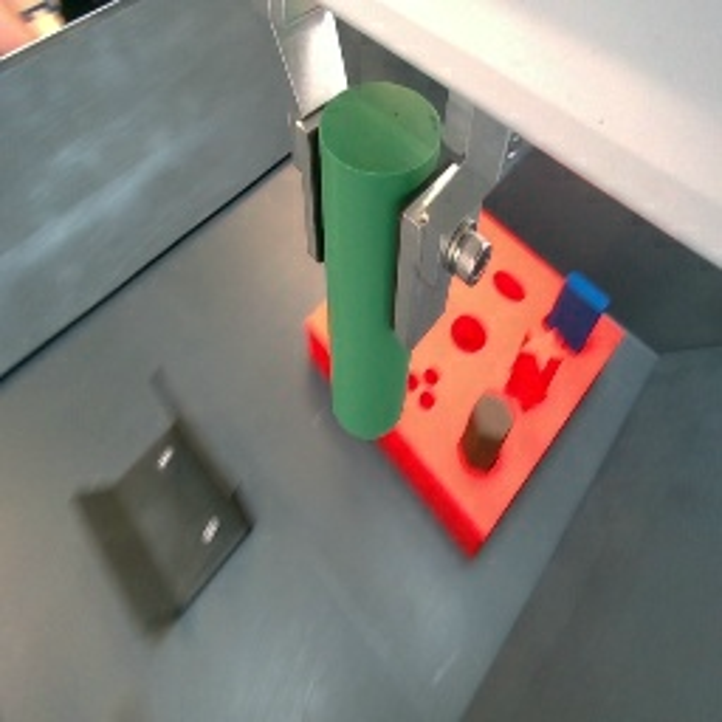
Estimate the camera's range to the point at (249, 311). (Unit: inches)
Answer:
20.2in
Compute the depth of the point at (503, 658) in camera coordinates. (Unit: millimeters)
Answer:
352mm
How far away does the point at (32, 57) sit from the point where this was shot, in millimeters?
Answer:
477mm
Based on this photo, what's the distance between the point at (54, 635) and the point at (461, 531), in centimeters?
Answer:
35.3cm
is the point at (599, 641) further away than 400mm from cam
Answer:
no
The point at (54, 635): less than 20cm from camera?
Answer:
no
